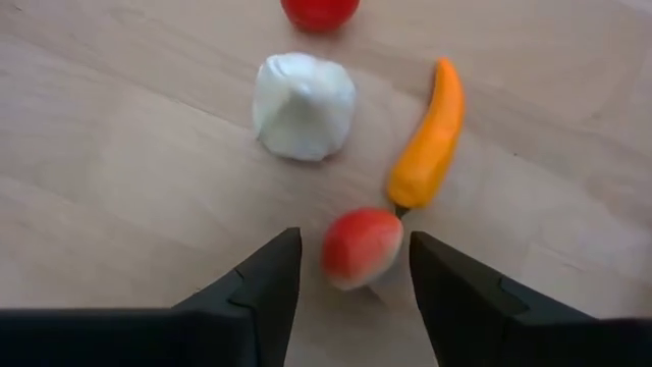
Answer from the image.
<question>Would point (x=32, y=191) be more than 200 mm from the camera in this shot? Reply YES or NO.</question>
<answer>NO</answer>
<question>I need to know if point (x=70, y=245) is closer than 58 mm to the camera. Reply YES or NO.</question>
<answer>NO</answer>
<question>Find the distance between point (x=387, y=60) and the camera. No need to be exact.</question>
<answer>122 mm</answer>
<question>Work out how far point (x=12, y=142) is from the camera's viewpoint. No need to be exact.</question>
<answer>118 mm</answer>
